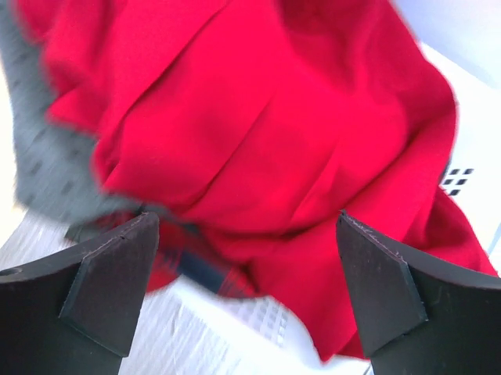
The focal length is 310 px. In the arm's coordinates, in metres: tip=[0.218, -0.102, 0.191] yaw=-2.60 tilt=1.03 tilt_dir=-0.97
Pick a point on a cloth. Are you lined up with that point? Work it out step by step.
Cloth: at (260, 117)
Spot straight below the gripper: (255, 226)
Gap right in the image ≈ 0.006 m
Gap up in the image ≈ 0.060 m
Image right, in the arm's axes = (cos(yaw), sin(yaw)) = (cos(-2.60), sin(-2.60)) = (-0.857, -0.516)
Image up, in the arm's axes = (-sin(yaw), cos(yaw)) = (0.516, -0.857)
Move = gap right × image right + gap up × image up = 0.006 × (-0.857, -0.516) + 0.060 × (0.516, -0.857) = (0.026, -0.055) m
Target = tip + move = (0.218, -0.102) + (0.026, -0.055) = (0.244, -0.157) m
Distance to move = √(0.026² + (-0.055)²) = 0.061 m
Lined up (within 0.02 m)? 0.061 ≥ 0.02, so no
